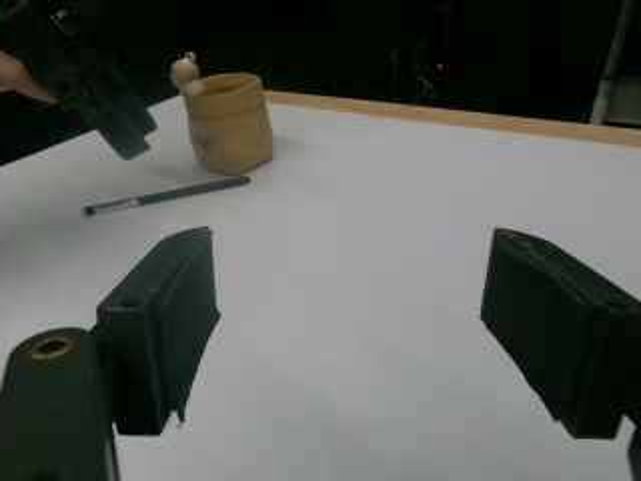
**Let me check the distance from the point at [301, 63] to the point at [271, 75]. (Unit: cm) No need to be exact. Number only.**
17

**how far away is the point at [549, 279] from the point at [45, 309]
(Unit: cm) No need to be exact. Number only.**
30

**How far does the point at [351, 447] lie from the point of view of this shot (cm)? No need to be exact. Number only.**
18

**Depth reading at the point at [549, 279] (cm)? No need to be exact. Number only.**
8

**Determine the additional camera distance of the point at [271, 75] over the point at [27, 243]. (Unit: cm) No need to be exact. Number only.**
95

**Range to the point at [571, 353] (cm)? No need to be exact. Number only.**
7

